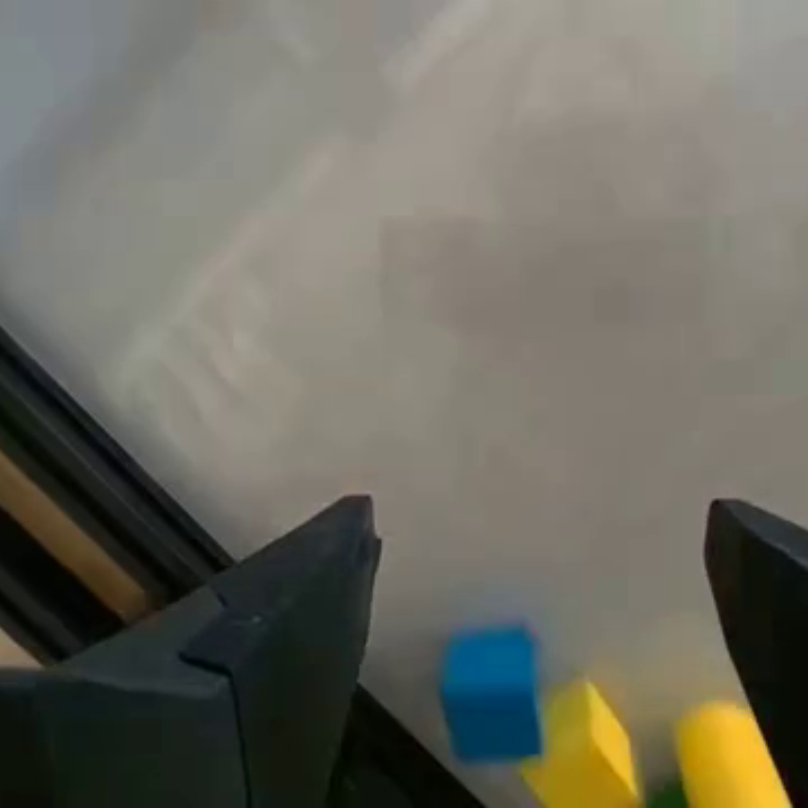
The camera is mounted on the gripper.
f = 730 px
Q1. Is the blue block at (490,669)'s width under 1 cm? Write 1 for yes and 0 for no.
A1. 0

Q2. The blue block at (490,669) is how far from the yellow block at (580,775)? Answer in centimetres.
A2. 4.7

